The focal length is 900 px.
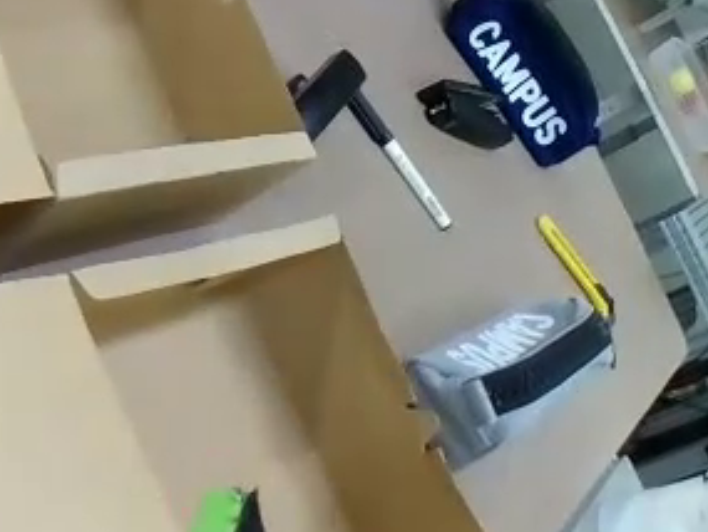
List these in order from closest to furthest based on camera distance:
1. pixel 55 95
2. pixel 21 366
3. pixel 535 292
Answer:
pixel 21 366 < pixel 55 95 < pixel 535 292

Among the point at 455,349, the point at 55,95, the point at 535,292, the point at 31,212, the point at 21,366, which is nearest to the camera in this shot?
the point at 21,366

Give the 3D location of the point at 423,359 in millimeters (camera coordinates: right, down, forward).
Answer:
(47, 64, 618)

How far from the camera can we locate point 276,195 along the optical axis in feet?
1.950

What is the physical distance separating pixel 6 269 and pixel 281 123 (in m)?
0.175

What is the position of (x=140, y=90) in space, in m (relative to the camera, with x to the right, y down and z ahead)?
(-0.132, -0.106, 0.535)

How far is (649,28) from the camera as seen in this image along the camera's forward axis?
224.3 cm

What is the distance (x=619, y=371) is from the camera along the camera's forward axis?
0.918 meters

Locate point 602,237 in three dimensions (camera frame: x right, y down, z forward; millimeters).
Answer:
(291, -34, 1032)

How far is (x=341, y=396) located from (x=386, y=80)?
0.354 meters

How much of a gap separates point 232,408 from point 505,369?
197mm

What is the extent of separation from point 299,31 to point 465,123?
20.3 centimetres

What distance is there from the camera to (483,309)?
2.443ft

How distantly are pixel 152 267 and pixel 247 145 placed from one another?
3.77 inches

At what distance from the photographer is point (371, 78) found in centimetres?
75.4

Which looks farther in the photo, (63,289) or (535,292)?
(535,292)

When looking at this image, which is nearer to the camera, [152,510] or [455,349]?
[152,510]

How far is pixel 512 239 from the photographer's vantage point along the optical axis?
32.97 inches

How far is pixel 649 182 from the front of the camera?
2.492 meters

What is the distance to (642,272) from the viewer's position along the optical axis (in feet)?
3.590

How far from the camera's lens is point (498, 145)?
876 millimetres

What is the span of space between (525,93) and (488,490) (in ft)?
1.584

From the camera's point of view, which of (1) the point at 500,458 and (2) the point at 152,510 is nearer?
(2) the point at 152,510
